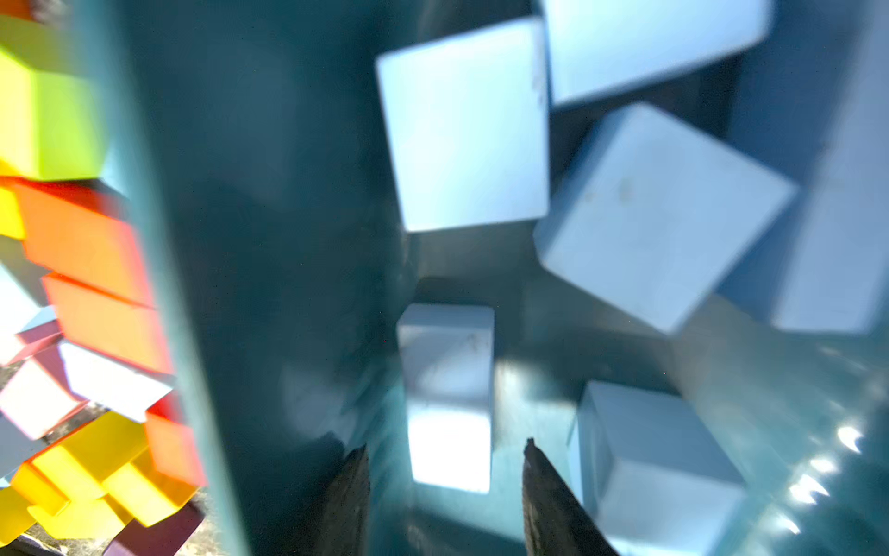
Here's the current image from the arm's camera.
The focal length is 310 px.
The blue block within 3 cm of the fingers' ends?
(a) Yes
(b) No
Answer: a
